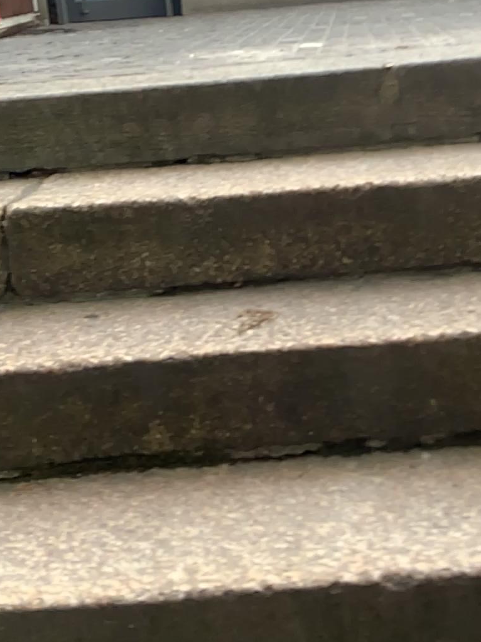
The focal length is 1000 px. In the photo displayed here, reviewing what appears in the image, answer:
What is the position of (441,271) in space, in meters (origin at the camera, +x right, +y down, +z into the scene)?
(0.35, -0.08, 1.71)

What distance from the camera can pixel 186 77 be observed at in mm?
1959

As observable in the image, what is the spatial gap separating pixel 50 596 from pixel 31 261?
665mm

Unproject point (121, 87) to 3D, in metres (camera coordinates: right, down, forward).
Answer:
(-0.24, -0.46, 1.94)

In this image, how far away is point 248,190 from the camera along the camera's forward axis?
170cm

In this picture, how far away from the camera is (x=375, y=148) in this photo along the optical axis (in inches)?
75.2

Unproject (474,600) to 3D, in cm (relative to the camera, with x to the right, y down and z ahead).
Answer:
(27, 33, 120)

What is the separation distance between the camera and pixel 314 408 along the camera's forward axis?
1.47m

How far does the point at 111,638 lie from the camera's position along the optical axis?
1.25m

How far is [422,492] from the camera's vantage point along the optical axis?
1.36 m

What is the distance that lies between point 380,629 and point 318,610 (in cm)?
8

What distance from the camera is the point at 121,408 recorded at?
1.50 m

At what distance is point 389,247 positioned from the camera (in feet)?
5.56

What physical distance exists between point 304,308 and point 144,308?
10.6 inches

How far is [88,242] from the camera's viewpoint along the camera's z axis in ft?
5.68
